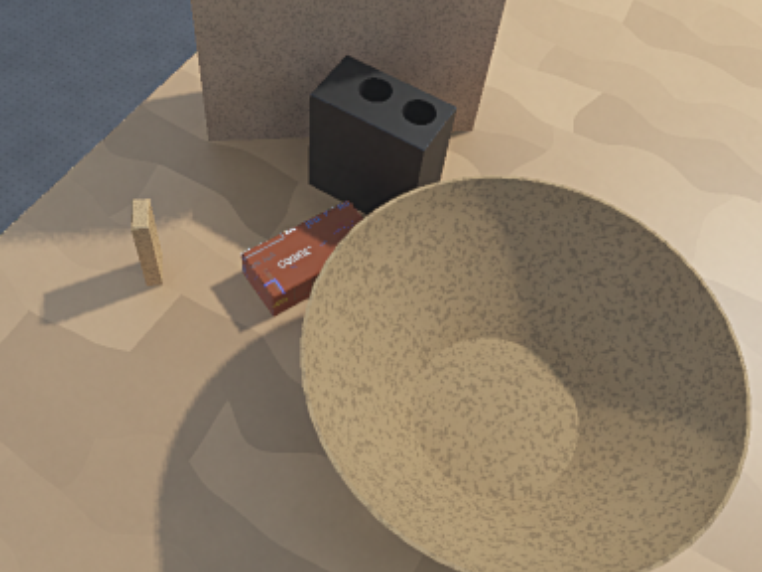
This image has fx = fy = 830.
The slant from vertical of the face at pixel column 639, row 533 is 36°.
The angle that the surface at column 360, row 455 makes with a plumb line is 37°.
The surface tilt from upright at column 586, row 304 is 42°.
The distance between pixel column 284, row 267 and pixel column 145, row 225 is 7.8 cm.
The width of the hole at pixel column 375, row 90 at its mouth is 1.9 cm.
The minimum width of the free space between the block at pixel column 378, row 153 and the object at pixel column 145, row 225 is 10.0 cm.
